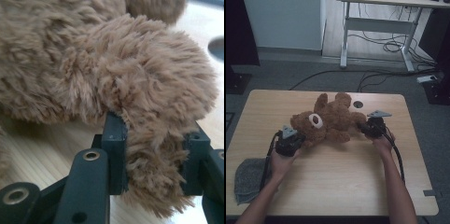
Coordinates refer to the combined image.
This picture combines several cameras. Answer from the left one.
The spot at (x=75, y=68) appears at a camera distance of 107 mm.
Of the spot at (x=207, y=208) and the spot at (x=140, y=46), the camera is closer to the spot at (x=207, y=208).
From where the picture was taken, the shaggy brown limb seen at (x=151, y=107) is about 82 mm away.
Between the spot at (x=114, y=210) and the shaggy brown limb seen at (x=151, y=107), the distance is 75 mm.
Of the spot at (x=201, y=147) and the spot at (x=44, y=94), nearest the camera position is the spot at (x=201, y=147).
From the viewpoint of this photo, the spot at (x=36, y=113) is 135 mm away.
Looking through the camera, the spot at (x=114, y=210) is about 123 mm away.
